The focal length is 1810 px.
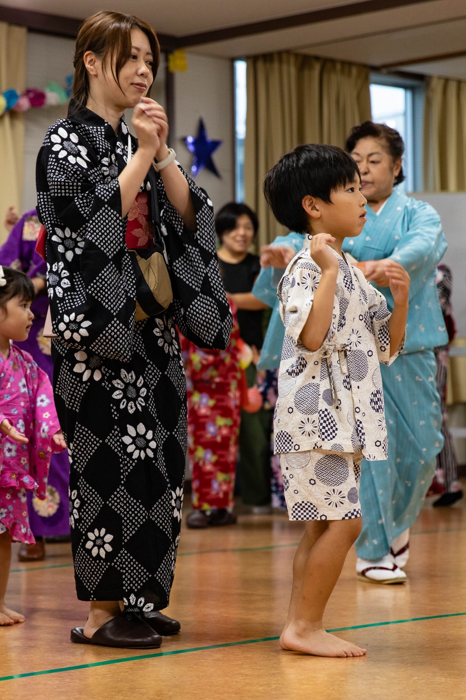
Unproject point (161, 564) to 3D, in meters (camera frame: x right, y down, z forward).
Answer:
(-0.16, 0.49, 4.14)

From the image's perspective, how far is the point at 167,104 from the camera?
34.5 feet

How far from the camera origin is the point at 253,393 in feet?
29.0

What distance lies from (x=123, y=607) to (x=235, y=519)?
445 cm

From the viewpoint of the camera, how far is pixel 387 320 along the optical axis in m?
4.33

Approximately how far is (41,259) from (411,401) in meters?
2.00

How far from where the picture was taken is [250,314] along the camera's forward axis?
949cm

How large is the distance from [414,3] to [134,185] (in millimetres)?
5261

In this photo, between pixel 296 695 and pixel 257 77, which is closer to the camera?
pixel 296 695

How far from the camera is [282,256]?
5346mm

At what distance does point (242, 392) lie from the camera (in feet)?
29.2

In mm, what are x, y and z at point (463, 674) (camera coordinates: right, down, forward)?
(473, 665, 3710)

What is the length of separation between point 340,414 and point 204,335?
18.0 inches

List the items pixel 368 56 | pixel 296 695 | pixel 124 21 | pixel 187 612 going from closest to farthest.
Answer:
pixel 296 695
pixel 124 21
pixel 187 612
pixel 368 56

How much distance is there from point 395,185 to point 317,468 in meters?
2.60

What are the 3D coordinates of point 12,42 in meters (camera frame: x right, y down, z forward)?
(-1.15, -1.60, 9.43)

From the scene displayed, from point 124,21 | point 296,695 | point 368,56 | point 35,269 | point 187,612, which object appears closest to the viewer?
point 296,695

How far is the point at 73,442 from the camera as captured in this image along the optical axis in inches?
164

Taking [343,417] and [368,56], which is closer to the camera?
[343,417]

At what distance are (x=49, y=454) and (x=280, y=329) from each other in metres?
1.43

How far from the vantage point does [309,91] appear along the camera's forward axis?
1104 centimetres

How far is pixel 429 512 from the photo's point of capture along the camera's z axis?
927 cm

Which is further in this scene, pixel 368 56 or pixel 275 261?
pixel 368 56
